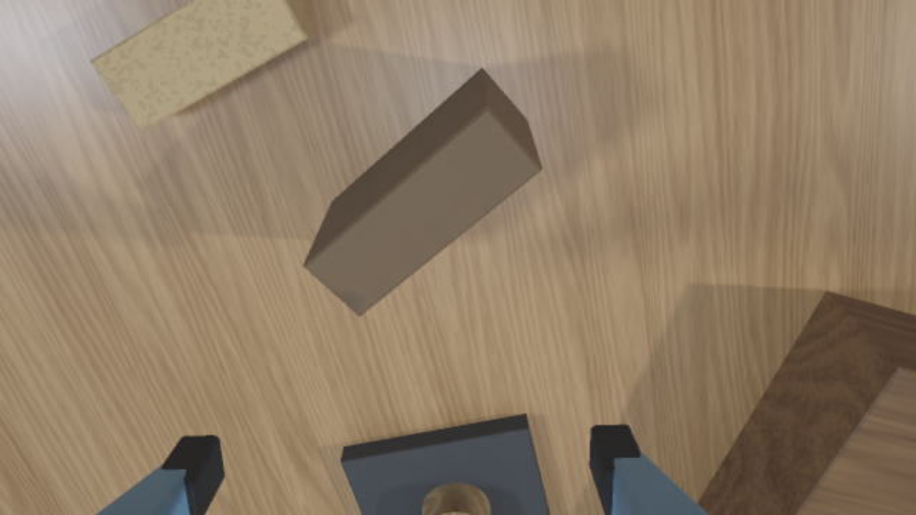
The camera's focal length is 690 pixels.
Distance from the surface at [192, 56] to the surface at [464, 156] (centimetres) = 8.8
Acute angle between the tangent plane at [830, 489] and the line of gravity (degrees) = 90
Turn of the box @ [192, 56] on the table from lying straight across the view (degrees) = 27
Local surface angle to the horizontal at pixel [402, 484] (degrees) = 0
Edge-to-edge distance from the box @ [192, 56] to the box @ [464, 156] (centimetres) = 4.2
